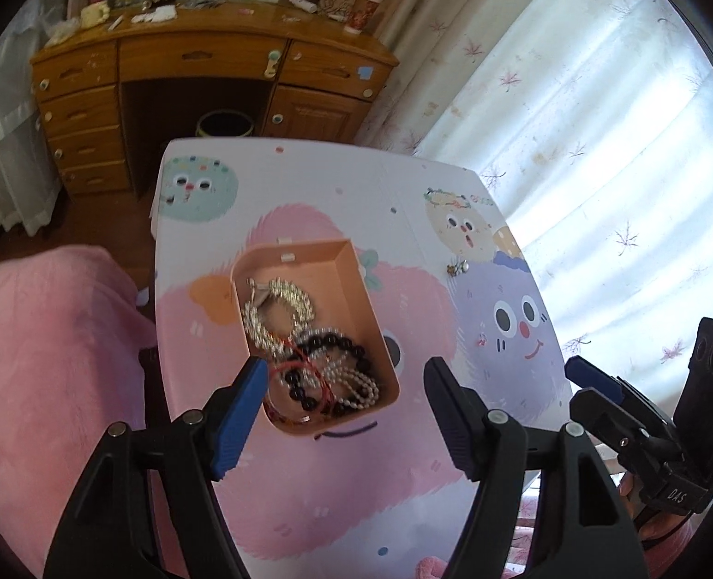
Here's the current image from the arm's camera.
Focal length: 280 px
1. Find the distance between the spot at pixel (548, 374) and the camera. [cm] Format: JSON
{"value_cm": 44.6}
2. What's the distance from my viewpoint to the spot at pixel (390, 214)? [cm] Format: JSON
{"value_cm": 42.4}
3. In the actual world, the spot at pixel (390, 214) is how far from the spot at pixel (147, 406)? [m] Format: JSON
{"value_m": 0.648}
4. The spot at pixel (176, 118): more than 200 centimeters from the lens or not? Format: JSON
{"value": false}
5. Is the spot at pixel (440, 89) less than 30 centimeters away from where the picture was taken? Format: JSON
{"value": false}
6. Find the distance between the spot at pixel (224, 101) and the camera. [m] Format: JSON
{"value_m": 0.765}
